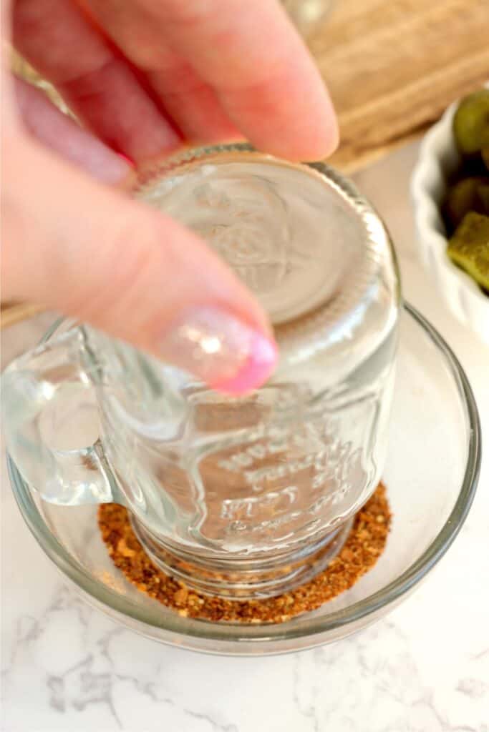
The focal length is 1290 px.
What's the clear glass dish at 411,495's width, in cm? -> 12.8 centimetres.
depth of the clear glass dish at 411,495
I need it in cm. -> 40.7 centimetres.
